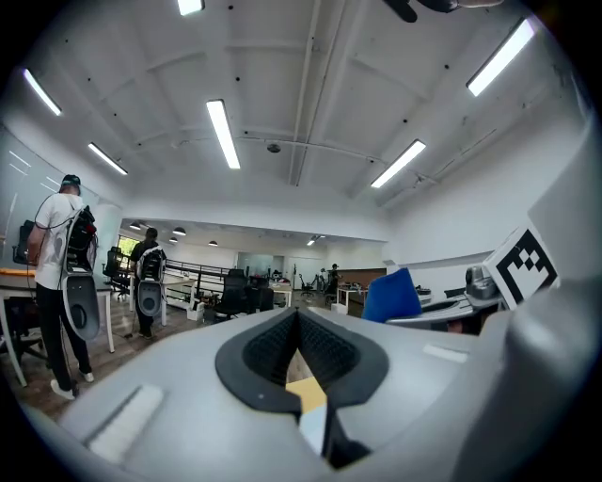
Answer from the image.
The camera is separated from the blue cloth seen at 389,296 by 0.15m.
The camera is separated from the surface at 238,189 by 3.35m.
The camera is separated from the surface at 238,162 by 2.04m.
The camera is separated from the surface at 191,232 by 4.80m.
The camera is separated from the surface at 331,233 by 3.44m.
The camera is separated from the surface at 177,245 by 4.65m.
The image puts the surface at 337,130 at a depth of 2.10m.
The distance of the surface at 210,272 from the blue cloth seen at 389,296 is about 3.54m.
